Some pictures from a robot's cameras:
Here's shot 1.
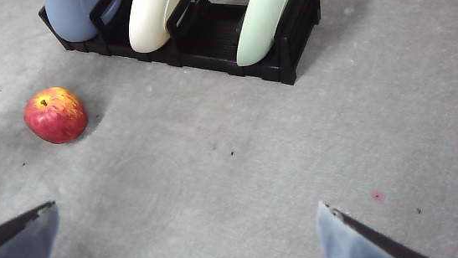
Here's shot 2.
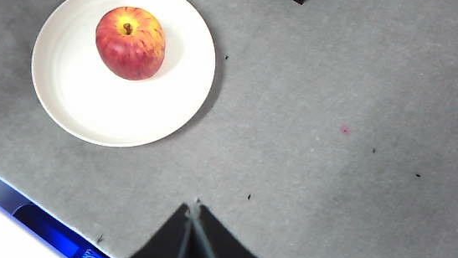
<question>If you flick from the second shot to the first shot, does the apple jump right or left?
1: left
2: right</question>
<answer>1</answer>
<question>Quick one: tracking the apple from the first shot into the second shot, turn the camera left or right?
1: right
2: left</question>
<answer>1</answer>
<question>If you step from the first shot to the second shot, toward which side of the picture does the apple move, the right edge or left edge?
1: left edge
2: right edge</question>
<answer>2</answer>
